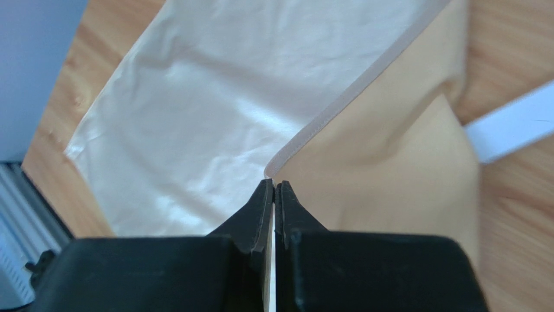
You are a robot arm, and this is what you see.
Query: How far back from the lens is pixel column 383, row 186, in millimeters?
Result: The camera is 234 millimeters from pixel column 383, row 186.
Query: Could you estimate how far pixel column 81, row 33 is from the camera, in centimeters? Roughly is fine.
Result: Maybe 42 centimeters.
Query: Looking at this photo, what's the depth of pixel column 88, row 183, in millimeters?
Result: It's about 401 millimeters away.
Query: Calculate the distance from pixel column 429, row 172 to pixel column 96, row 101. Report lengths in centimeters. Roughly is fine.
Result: The distance is about 43 centimeters.
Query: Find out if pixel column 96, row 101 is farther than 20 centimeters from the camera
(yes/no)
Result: Yes.
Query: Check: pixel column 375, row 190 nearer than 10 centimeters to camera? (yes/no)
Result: No.
